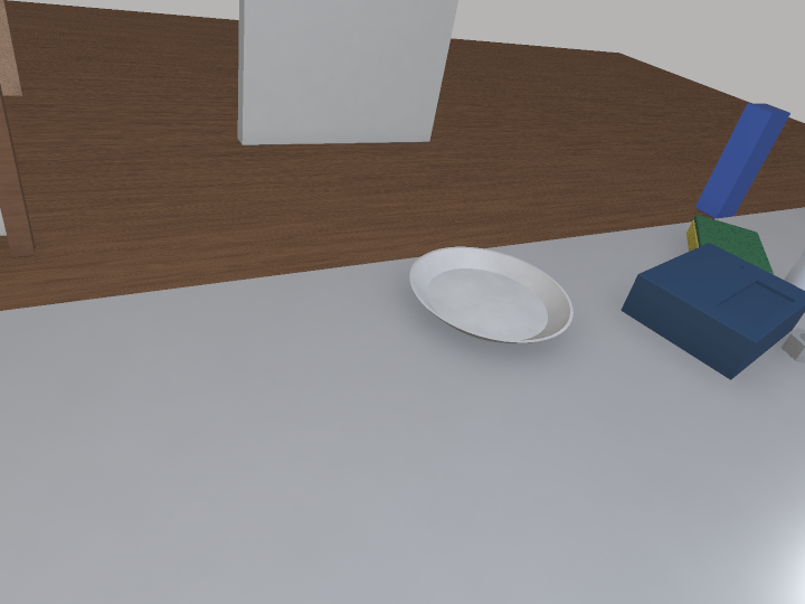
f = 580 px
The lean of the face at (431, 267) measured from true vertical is 50°.
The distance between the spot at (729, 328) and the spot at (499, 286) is 8 inches.
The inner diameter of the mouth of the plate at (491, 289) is 6 inches.
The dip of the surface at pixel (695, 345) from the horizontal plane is 90°.
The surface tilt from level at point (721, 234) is 0°.
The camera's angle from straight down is 56°.
